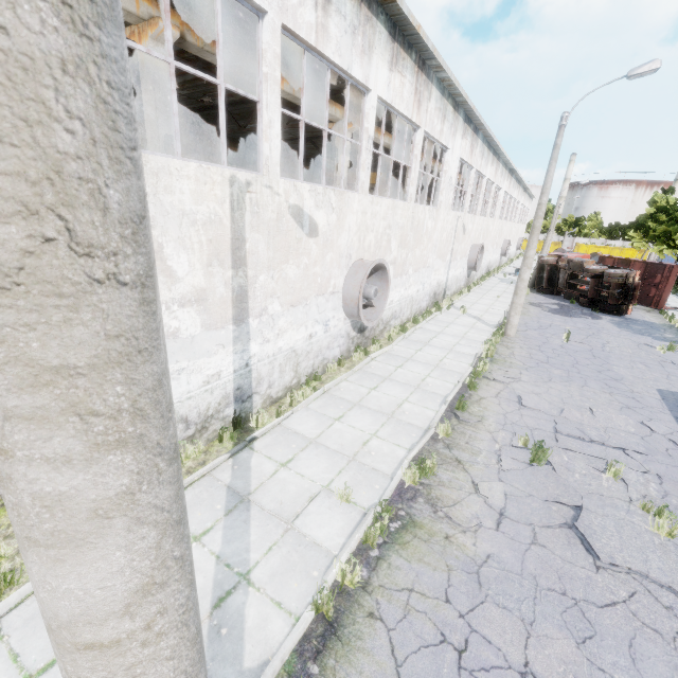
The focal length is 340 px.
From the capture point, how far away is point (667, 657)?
4109 mm

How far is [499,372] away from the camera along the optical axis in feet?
38.8

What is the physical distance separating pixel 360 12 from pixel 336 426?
9.93m

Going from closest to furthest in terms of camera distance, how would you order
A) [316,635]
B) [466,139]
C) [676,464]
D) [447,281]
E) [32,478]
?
[32,478]
[316,635]
[676,464]
[466,139]
[447,281]

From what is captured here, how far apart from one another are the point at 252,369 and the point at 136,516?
281 inches

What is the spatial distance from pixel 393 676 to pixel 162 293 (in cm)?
595

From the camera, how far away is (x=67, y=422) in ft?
2.31

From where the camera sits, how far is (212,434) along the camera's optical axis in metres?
7.24

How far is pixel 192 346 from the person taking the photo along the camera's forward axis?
6.28 meters

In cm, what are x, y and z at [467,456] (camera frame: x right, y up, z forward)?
(282, -256, 742)

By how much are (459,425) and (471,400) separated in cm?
133

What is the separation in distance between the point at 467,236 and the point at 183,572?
2545cm

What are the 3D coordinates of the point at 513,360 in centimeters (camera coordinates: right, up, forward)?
(665, -83, 1294)

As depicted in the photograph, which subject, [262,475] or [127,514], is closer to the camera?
[127,514]

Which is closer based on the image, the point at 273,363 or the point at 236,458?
the point at 236,458

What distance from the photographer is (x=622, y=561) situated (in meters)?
5.16

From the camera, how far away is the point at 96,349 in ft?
2.29

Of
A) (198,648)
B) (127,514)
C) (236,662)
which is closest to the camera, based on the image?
(127,514)

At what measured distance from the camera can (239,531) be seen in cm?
531

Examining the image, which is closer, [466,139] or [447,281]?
[466,139]

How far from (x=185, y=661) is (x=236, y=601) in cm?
403

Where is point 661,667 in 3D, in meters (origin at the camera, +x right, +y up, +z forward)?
(3.81, -3.89, 4.00)

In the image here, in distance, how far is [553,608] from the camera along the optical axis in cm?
455
